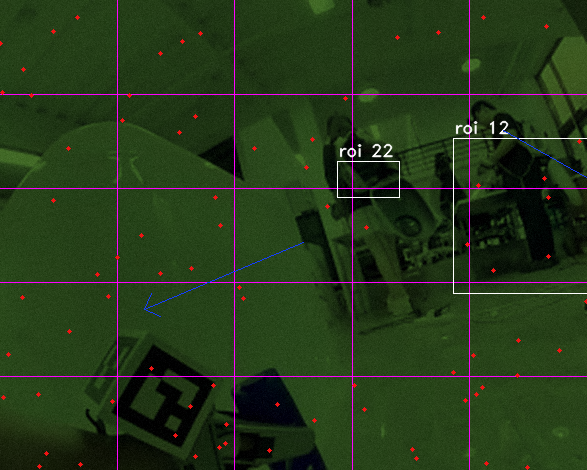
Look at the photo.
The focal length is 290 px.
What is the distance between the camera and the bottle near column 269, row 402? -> ~252 mm
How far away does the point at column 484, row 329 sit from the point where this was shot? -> ~766 mm
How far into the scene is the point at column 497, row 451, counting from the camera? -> ~227 mm
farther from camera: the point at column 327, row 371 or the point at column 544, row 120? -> The point at column 544, row 120
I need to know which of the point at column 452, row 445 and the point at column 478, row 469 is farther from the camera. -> The point at column 452, row 445
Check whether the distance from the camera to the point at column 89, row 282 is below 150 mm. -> No
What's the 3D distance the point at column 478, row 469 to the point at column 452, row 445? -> ~66 mm
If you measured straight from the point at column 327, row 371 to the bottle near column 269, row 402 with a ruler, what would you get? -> ~651 mm
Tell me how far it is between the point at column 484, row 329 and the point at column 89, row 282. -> ~969 mm
